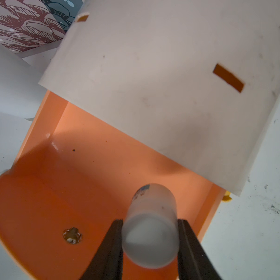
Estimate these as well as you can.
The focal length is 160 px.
**Say which is nearer to the lens: the point at (171, 108) or the pulled-out peach drawer seen at (69, 183). Reply in plain English.**
The point at (171, 108), by the look of it.

**Which sits in front relative to the camera, the point at (245, 83) or the point at (115, 160)? Reply in plain English.**
The point at (245, 83), I think.

**Give me the depth of the point at (1, 177). Roughly is fine. Reply in plain English.**
About 16 centimetres.

**Depth of the point at (262, 190) from the viewer? Roughly is fine. Reply in plain English.**
The depth is 28 centimetres.

